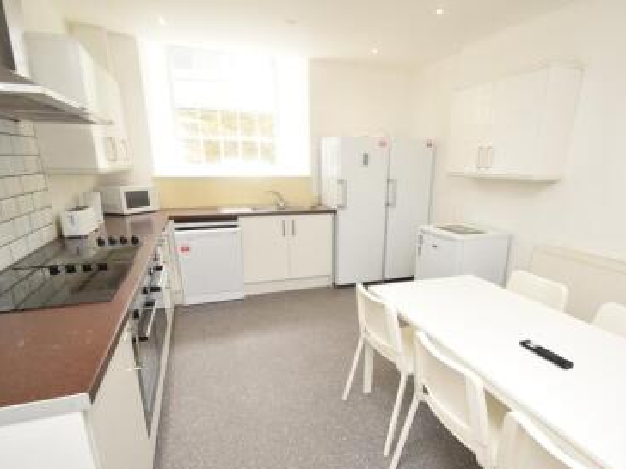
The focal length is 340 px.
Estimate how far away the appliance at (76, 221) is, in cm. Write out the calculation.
Opposite edges: (59, 221), (98, 221)
Real size ≈ 27.0 cm
Apparent size = 98 - 59 = 39 px
Distance from the camera = focal length · real size / apparent size = 340 · 27.0 / 39 = 235.4 cm
